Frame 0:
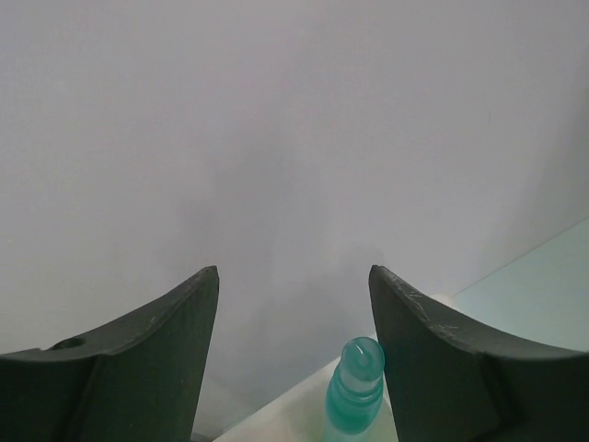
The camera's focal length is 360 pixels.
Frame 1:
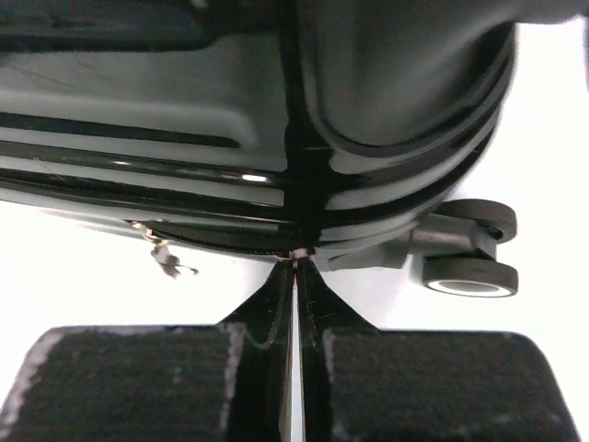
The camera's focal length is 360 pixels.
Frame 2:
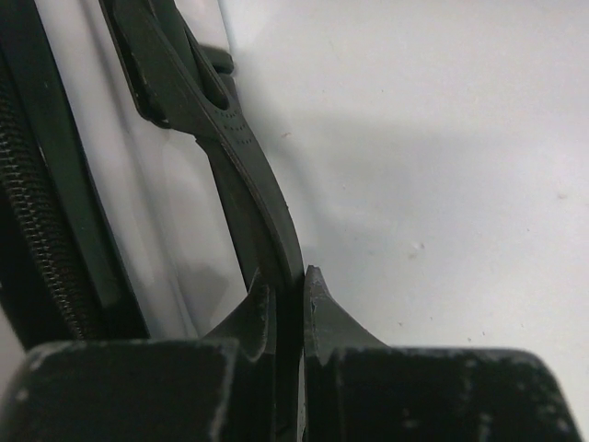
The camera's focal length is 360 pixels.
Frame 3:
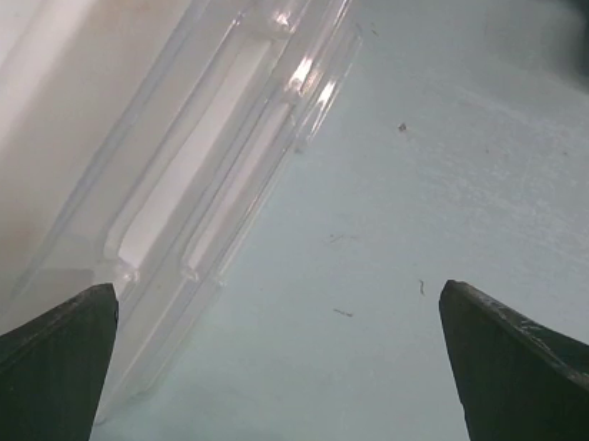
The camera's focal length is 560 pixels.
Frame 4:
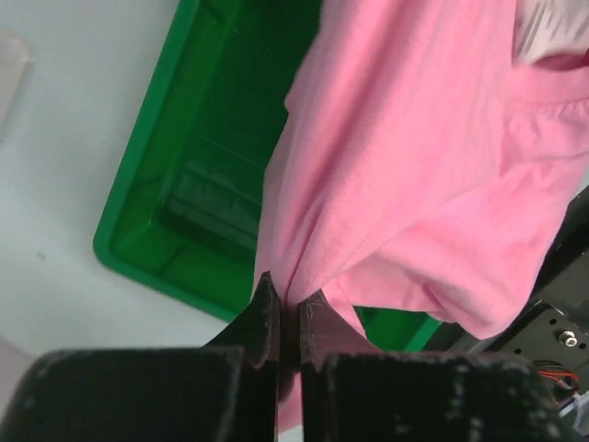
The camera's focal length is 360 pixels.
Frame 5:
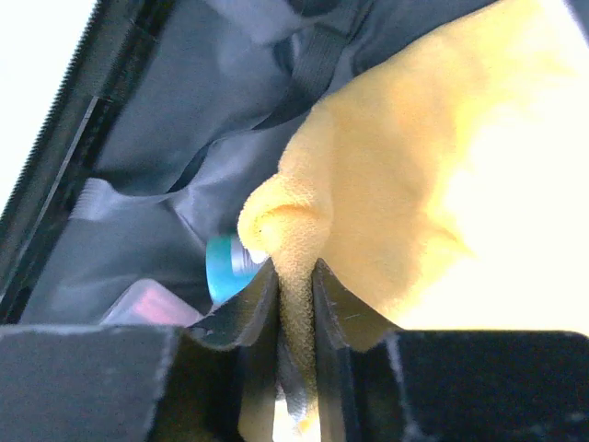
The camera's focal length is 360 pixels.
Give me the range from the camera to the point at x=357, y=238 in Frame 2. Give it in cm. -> ~18 centimeters
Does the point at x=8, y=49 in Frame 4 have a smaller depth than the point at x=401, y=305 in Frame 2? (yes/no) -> no
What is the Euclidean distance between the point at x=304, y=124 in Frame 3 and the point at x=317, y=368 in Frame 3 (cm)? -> ~13 centimeters
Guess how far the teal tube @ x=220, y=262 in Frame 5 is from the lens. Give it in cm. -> ~20 centimeters
